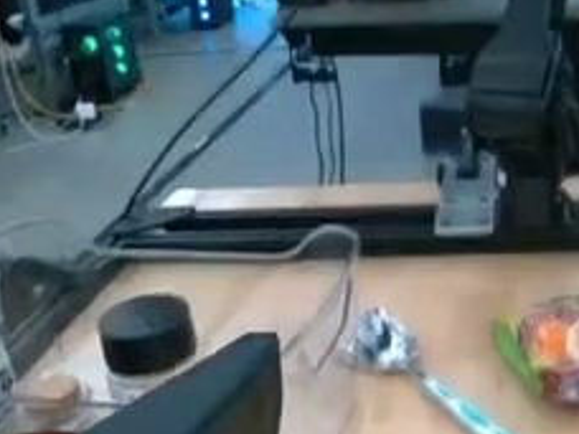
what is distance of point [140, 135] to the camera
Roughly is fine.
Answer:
About 4.15m
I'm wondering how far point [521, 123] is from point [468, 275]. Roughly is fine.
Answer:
About 0.13m
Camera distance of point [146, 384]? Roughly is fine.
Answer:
About 0.40m
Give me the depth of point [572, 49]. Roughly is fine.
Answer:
About 0.97m
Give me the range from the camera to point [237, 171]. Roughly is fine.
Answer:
About 3.48m
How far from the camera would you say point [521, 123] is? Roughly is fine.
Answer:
About 0.64m
